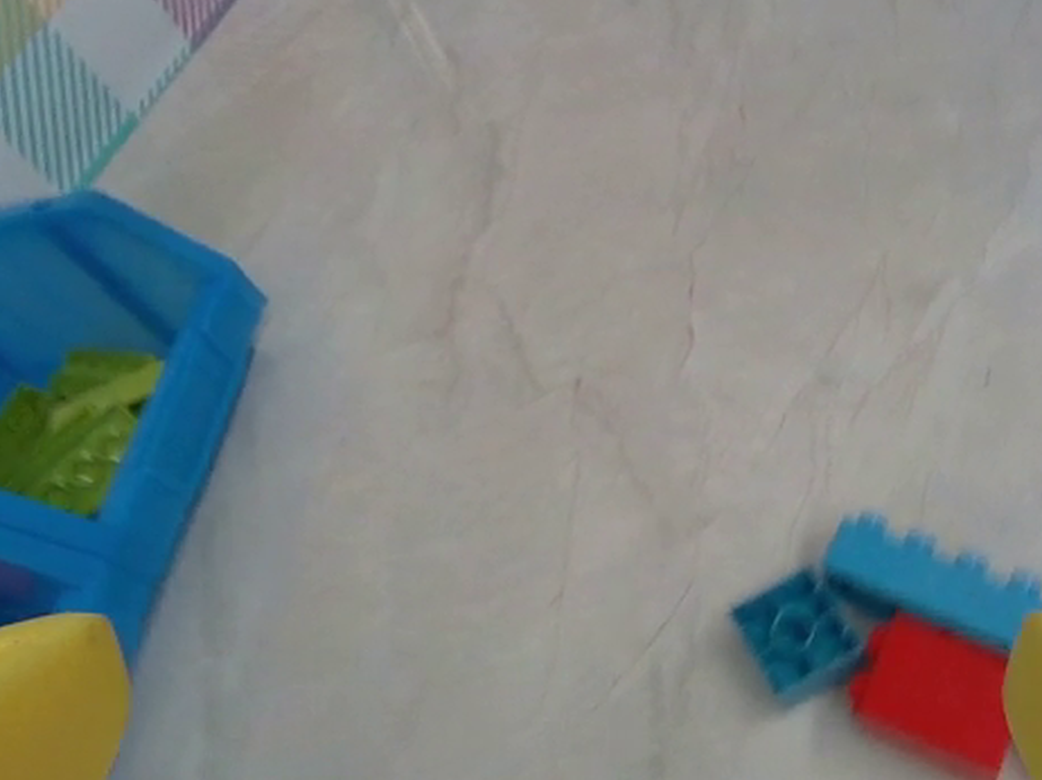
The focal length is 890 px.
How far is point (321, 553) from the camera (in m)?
0.383
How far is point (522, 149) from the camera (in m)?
0.502
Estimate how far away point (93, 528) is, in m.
0.348
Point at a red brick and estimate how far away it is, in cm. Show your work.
Location: (932, 697)
Edges: (914, 751), (965, 638)
Size in pixels = √((965 - 914)² + (751 - 638)²) = 124 px
Physical size ≈ 3.5 cm
Distance = focal length · physical size / size in pixels = 890 · 3.5 / 124 = 25.1 cm
